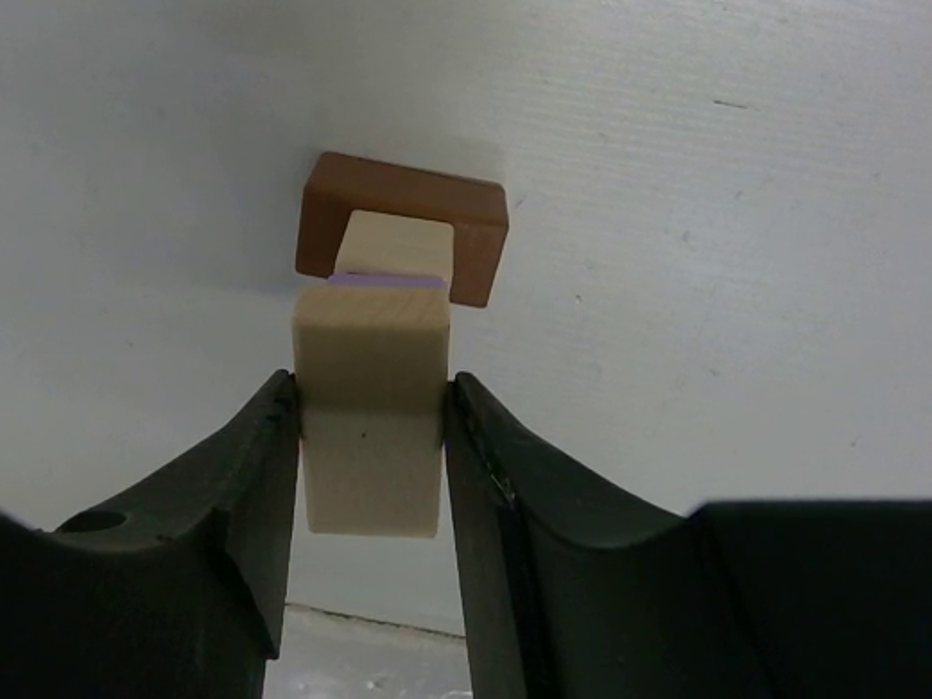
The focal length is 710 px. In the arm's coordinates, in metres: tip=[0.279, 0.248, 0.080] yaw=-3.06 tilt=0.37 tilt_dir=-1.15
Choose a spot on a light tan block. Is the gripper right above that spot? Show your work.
Light tan block: at (370, 395)
Where the gripper would land: (371, 384)
Offset right in the image: about 0.001 m
Offset up in the image: about 0.003 m
Image right, in the arm's axes = (cos(yaw), sin(yaw)) = (cos(-3.06), sin(-3.06)) = (-0.997, -0.082)
Image up, in the arm's axes = (-sin(yaw), cos(yaw)) = (0.082, -0.997)
Move = offset right * image right + offset up * image up = 0.001 * (-0.997, -0.082) + 0.003 * (0.082, -0.997) = (-0.001, -0.003) m
Goal = tip + move = (0.279, 0.248) + (-0.001, -0.003) = (0.278, 0.245) m
Length of the move = sqrt((-0.001)^2 + (-0.003)^2) = 0.003 m
Lined up (within 0.02 m)? 0.003 < 0.02, so yes
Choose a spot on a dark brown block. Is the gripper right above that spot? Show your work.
Dark brown block: at (409, 187)
Where the gripper would land: (371, 384)
Offset right in the image: about 0.001 m
Offset up in the image: about 0.014 m
Image right, in the arm's axes = (cos(yaw), sin(yaw)) = (cos(-3.06), sin(-3.06)) = (-0.997, -0.082)
Image up, in the arm's axes = (-sin(yaw), cos(yaw)) = (0.082, -0.997)
Move = offset right * image right + offset up * image up = 0.001 * (-0.997, -0.082) + 0.014 * (0.082, -0.997) = (0.000, -0.014) m
Goal = tip + move = (0.279, 0.248) + (0.000, -0.014) = (0.279, 0.234) m
Length of the move = sqrt(0.000^2 + (-0.014)^2) = 0.014 m
Lined up (within 0.02 m)? 0.014 < 0.02, so yes
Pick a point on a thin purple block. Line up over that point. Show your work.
Thin purple block: at (388, 282)
Where the gripper would land: (371, 384)
Offset right in the image: about 0.003 m
Offset up in the image: about 0.020 m
Image right, in the arm's axes = (cos(yaw), sin(yaw)) = (cos(-3.06), sin(-3.06)) = (-0.997, -0.082)
Image up, in the arm's axes = (-sin(yaw), cos(yaw)) = (0.082, -0.997)
Move = offset right * image right + offset up * image up = 0.003 * (-0.997, -0.082) + 0.020 * (0.082, -0.997) = (-0.001, -0.020) m
Goal = tip + move = (0.279, 0.248) + (-0.001, -0.020) = (0.278, 0.228) m
Length of the move = sqrt((-0.001)^2 + (-0.020)^2) = 0.02002 m
Lined up before moving (within 0.02 m)? 0.02002 >= 0.02, so no
